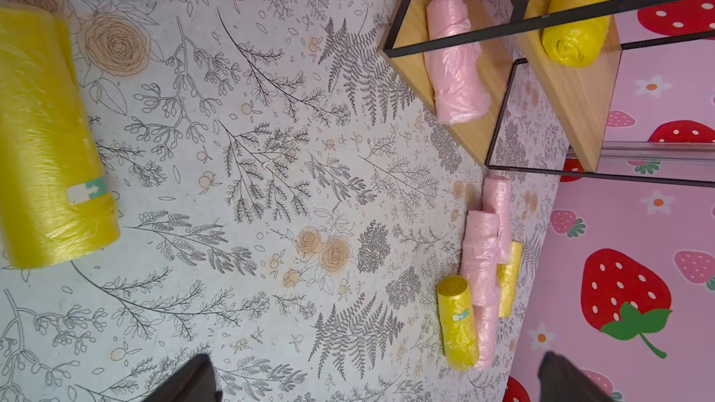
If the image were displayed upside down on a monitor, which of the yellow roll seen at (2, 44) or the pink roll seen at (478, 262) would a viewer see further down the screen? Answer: the yellow roll
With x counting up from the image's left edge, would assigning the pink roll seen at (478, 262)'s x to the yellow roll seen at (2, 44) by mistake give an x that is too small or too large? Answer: too large
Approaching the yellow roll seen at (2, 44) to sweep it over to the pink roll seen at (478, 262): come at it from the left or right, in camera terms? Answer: left
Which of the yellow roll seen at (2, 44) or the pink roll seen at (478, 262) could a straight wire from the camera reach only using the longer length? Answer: the pink roll
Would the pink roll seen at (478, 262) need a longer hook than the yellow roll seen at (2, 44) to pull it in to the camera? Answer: yes
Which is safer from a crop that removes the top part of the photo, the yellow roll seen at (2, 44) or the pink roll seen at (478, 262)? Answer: the pink roll
